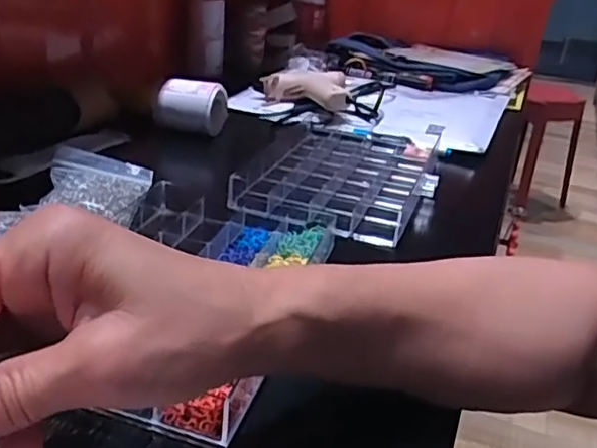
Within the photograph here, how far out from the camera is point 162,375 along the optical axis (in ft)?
0.668

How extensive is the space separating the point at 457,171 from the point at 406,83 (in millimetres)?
234

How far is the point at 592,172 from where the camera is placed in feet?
8.200

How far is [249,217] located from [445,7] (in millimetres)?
984

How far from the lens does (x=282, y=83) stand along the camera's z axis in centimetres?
75.3

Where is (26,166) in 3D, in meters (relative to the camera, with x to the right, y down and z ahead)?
(-0.231, -0.048, 0.517)

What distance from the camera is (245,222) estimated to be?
474 millimetres

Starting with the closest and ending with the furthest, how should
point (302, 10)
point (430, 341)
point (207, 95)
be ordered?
point (430, 341)
point (207, 95)
point (302, 10)

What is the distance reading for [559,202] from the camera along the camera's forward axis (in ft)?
7.435

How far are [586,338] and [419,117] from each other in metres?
0.412

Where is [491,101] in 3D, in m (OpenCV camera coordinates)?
(0.236, -0.150, 0.774)

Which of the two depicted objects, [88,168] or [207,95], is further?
[207,95]

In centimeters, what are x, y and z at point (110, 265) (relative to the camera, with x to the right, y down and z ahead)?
(-6.3, 1.4, 20.5)

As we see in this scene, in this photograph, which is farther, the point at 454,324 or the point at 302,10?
the point at 302,10

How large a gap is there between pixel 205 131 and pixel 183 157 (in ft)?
0.132

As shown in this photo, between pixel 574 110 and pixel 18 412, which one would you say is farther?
pixel 574 110

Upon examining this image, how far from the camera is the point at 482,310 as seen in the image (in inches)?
11.75

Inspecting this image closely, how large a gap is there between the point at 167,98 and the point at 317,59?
34.3 centimetres

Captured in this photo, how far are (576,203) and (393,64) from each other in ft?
5.392

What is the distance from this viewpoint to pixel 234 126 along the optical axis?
67.7 cm

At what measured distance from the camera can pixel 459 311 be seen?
11.47 inches

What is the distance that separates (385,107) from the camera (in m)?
0.723

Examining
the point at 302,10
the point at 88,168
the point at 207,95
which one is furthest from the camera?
the point at 302,10
